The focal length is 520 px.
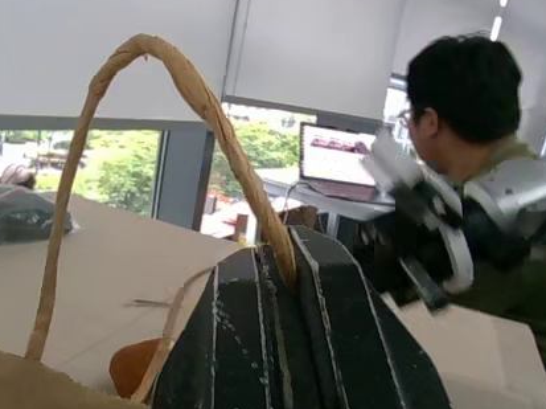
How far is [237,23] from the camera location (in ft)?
4.757

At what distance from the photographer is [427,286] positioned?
0.325 metres

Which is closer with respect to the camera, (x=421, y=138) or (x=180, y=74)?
(x=180, y=74)

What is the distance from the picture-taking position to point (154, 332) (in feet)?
1.540

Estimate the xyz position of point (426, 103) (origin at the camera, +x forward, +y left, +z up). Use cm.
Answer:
(93.2, -26.5, 17.5)

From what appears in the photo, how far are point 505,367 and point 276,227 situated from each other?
564 millimetres

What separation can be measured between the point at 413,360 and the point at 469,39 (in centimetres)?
96.4

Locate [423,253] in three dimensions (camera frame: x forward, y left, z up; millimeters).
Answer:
(327, -92, -30)

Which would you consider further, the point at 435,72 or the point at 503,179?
the point at 435,72

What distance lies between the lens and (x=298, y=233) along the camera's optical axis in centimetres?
8.9

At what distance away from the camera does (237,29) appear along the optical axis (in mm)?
1455

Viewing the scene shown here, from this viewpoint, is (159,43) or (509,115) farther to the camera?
(509,115)

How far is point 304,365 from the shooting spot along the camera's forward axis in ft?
0.206

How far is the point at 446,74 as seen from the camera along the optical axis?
911mm

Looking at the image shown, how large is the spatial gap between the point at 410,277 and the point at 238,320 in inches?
11.08

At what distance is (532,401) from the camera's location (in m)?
0.492

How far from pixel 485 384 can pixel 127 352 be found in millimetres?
351
